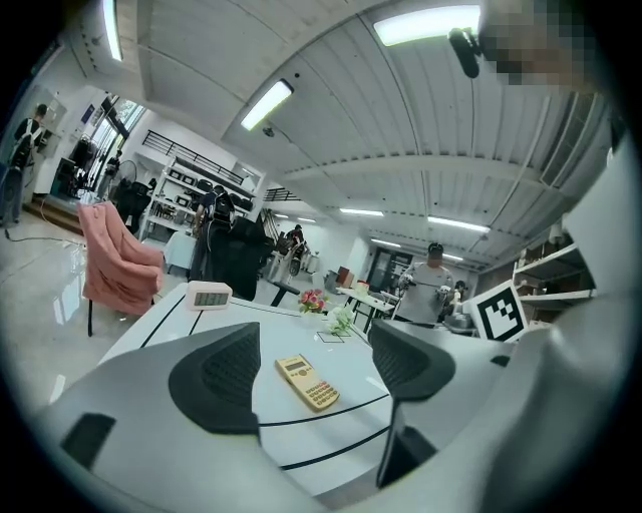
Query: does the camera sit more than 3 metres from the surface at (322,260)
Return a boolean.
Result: true
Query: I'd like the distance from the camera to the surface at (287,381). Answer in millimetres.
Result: about 263 millimetres
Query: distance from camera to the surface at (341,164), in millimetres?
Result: about 2667 millimetres
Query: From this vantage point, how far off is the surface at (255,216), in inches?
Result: about 137 inches
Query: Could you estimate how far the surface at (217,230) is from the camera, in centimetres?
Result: about 88 centimetres
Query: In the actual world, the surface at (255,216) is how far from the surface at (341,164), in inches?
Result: about 90 inches
